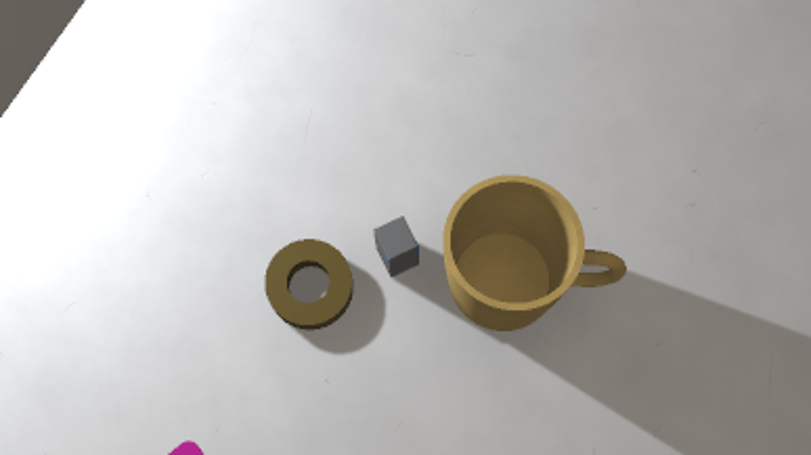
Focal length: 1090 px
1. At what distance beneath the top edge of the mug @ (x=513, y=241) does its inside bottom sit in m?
0.10 m
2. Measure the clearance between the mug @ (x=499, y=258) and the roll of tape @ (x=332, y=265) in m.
0.07 m
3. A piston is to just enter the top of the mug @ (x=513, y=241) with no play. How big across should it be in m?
0.08 m
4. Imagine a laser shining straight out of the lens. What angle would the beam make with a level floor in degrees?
74°
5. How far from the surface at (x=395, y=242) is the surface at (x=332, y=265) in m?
0.06 m
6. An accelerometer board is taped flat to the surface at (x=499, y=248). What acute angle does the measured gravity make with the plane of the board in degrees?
90°
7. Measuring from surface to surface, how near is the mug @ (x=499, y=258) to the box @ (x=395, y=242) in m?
0.02 m
